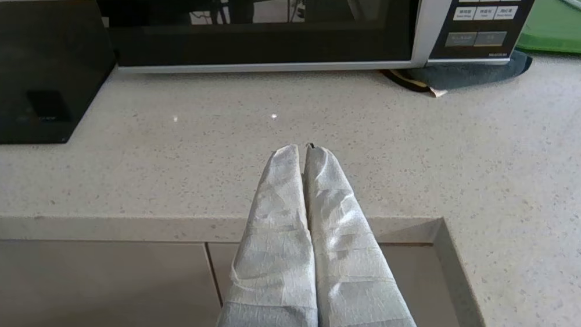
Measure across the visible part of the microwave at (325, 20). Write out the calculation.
Real span ≈ 48.9 cm
Opposite edges: (103, 20), (525, 20)
Apparent span = 525 − 103 = 422 px
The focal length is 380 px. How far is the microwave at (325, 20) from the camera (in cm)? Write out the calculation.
Depth = focal length × real span ÷ apparent span = 380 × 48.9 ÷ 422 = 44.0 cm
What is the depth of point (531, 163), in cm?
36.5
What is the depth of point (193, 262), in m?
0.398
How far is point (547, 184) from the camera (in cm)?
34.6
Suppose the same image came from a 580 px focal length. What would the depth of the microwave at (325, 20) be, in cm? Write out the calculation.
Depth = focal length × real span ÷ apparent span = 580 × 48.9 ÷ 422 = 67.2 cm
